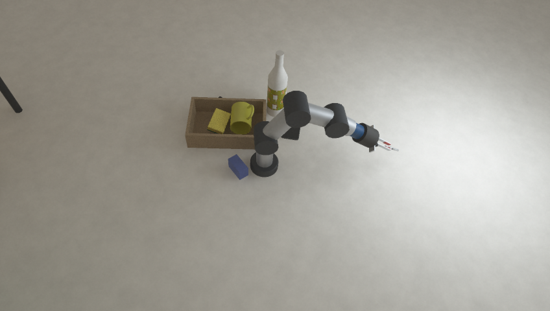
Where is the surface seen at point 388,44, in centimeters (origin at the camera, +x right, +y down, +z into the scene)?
(56.9, -55.9, 194.9)

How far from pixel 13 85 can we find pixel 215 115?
892mm

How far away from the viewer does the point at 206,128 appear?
155.4 cm

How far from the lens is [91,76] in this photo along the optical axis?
5.576 ft

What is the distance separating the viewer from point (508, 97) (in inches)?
69.45

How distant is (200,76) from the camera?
173.7 centimetres

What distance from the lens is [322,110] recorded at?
1.236 metres

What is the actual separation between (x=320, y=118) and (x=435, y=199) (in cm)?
55.3

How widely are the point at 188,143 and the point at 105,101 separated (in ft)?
1.447

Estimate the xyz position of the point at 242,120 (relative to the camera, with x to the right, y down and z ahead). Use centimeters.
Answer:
(-12.5, -13.5, 148.2)

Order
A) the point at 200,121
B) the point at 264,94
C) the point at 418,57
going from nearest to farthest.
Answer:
the point at 200,121 < the point at 264,94 < the point at 418,57

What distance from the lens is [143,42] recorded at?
1.854 metres

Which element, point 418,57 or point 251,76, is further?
point 418,57

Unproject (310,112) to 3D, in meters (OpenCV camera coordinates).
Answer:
(0.113, -0.135, 1.214)

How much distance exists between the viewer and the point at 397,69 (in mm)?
1840

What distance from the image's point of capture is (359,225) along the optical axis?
133.8cm

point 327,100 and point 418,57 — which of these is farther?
point 418,57

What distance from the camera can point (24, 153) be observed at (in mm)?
1438

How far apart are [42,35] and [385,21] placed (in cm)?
171.7

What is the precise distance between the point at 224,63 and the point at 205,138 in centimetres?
50.4

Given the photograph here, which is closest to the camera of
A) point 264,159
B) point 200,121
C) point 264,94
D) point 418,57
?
point 264,159

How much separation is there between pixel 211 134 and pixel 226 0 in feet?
3.285
